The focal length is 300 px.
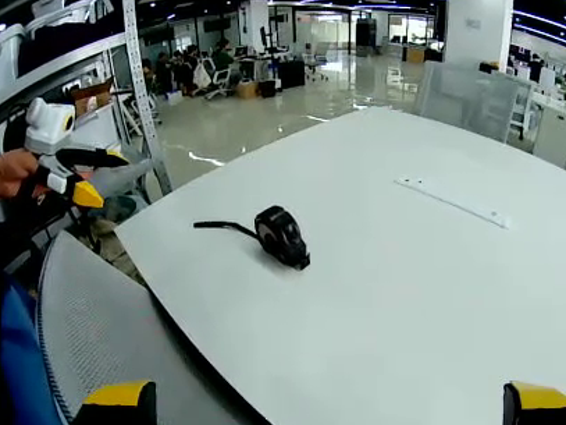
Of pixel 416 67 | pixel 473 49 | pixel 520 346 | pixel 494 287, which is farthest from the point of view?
pixel 416 67

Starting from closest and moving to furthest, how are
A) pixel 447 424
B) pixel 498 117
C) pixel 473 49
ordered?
pixel 447 424, pixel 498 117, pixel 473 49

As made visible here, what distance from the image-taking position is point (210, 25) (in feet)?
18.73

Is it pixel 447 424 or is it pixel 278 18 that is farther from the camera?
pixel 278 18

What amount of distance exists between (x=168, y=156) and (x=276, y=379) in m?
3.16

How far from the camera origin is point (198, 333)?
403 millimetres

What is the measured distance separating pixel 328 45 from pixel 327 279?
6.58 meters

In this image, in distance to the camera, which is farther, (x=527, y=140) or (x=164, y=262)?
(x=527, y=140)

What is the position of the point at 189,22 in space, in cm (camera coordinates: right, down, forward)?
(-223.5, -434.3, 551.9)

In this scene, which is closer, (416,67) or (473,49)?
(473,49)

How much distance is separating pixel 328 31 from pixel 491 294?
6.74 meters

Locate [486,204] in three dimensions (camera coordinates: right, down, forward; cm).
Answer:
(47.4, -3.3, 58.0)

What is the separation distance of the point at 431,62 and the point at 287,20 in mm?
5818

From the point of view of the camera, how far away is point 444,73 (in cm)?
105.1

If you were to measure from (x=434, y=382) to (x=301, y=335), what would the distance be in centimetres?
19.3

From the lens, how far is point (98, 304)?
1.021 feet

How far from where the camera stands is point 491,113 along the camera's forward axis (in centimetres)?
92.5

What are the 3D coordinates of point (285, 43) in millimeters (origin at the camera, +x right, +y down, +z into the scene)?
(-48, -3674, 5705)

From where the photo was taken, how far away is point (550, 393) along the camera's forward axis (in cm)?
5.4

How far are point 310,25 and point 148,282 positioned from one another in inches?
262.45

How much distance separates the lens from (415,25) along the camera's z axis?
16.415 ft

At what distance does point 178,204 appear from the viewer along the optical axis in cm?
71.8

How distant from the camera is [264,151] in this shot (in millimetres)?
917
